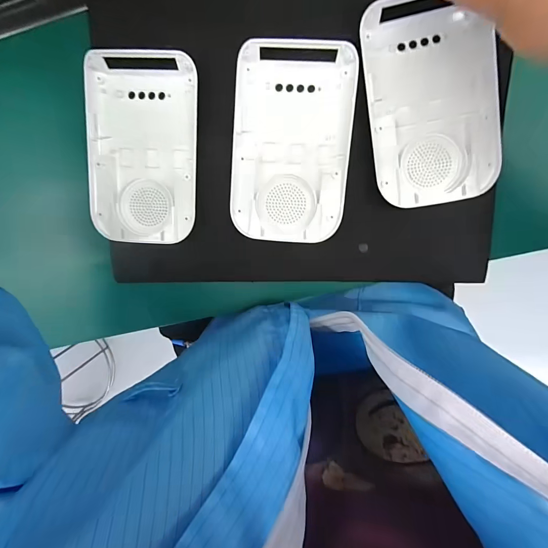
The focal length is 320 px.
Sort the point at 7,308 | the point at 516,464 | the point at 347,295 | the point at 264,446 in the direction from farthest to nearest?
the point at 347,295
the point at 7,308
the point at 264,446
the point at 516,464

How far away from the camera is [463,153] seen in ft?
0.889

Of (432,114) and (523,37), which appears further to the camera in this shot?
(432,114)

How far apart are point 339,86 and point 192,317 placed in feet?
0.824

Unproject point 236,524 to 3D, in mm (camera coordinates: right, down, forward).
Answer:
(-17, 109, 141)

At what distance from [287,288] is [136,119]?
23.1 centimetres

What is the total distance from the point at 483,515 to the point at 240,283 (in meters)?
0.276

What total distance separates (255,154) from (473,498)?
25.5cm

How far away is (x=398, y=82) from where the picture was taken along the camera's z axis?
26.9cm

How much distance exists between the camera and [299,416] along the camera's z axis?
173 mm

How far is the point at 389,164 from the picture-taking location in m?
0.269

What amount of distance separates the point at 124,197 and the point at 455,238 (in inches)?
12.31

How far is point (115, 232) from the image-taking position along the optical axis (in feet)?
0.921

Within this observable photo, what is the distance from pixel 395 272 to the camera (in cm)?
34.9

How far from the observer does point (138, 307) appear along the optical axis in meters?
0.320

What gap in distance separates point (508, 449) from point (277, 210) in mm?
221

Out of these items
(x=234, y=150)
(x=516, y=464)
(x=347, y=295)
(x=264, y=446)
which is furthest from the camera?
(x=347, y=295)

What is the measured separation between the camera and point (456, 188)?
272 mm

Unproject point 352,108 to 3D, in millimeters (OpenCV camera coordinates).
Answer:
(63, -134, 257)

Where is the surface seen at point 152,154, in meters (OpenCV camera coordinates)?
(-0.112, -0.110, 0.280)

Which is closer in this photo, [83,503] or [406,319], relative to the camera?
[83,503]

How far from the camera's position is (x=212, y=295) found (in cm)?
34.1

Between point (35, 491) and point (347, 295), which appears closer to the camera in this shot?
point (35, 491)
